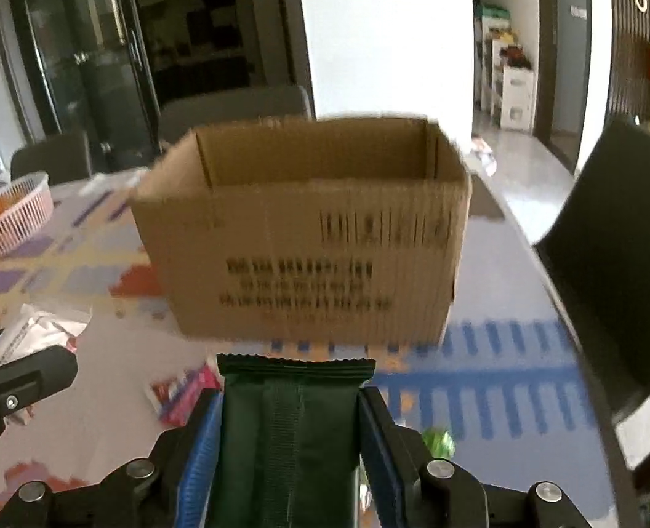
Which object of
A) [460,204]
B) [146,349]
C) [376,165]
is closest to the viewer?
[460,204]

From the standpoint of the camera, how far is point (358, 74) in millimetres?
1258

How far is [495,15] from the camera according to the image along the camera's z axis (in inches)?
117.04

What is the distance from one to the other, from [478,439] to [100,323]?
37.7 cm

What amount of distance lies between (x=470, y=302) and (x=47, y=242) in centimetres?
63.8

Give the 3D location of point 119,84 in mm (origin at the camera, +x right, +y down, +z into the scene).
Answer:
(-936, -870, 1451)

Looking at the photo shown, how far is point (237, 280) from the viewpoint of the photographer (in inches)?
10.82

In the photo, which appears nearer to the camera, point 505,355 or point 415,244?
point 415,244

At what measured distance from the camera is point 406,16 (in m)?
1.101

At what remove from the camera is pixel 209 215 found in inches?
9.41

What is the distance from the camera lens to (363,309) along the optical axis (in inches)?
11.08

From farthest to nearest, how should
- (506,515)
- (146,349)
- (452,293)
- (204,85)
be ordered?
(204,85)
(146,349)
(452,293)
(506,515)

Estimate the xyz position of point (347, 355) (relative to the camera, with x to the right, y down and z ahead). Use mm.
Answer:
(19, 75, 306)

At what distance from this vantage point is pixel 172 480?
0.066 metres

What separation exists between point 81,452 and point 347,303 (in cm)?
24.7

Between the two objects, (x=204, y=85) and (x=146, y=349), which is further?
(x=204, y=85)

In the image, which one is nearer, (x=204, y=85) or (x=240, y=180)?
(x=240, y=180)

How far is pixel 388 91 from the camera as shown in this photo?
128.6 centimetres

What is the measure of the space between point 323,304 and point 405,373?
0.086 meters

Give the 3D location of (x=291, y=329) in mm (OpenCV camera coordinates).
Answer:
(-27, 53, 305)

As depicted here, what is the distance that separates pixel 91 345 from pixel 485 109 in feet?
13.385

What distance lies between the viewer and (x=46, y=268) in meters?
0.457

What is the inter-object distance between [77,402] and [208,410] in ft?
0.869
